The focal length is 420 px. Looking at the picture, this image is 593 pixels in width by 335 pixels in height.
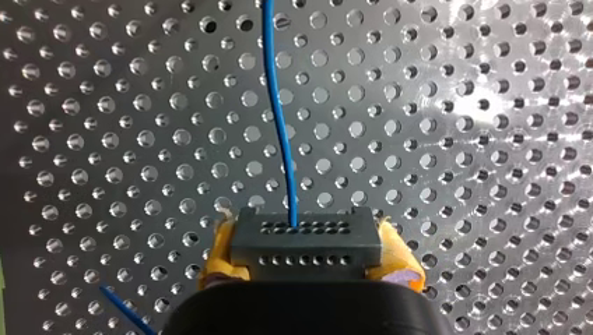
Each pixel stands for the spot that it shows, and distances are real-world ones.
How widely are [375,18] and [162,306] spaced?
208 mm

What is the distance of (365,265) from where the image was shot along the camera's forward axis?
11.4cm

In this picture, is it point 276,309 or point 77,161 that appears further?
point 77,161

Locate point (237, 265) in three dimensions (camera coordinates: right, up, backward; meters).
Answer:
(-0.017, -0.024, -0.117)

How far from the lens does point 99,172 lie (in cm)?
24.2

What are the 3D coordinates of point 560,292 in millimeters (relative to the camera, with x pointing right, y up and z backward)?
(159, -69, -256)

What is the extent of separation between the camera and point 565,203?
9.75 inches

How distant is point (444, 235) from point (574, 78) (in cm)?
11.4

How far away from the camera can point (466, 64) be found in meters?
0.23

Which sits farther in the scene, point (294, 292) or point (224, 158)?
point (224, 158)

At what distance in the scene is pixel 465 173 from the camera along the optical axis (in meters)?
0.24

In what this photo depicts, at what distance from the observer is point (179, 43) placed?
232 mm

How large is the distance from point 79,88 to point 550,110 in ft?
0.87

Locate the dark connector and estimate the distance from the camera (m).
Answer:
[305,232], 0.121 m

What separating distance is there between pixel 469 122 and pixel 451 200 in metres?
0.05

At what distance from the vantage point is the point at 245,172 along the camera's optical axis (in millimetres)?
243

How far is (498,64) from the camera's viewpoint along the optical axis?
0.23 meters

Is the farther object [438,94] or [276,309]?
[438,94]
